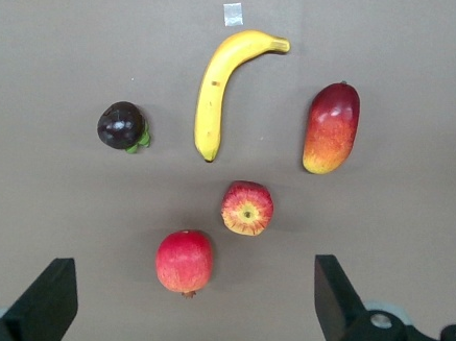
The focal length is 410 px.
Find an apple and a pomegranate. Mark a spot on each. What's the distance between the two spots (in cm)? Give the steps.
Apple: pixel (246, 212), depth: about 50.6 cm
Pomegranate: pixel (184, 259), depth: about 50.9 cm
Difference across the image: about 9.9 cm
Depth difference = 50.9 - 50.6 = 0.3 cm
Total distance = sqrt(difference across the image^2 + depth difference^2) = sqrt(9.9^2 + 0.3^2) = 9.9 cm
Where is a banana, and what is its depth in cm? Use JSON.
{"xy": [246, 45], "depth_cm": 51.8}
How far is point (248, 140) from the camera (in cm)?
55.9
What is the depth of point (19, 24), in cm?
55.7
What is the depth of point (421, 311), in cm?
56.9
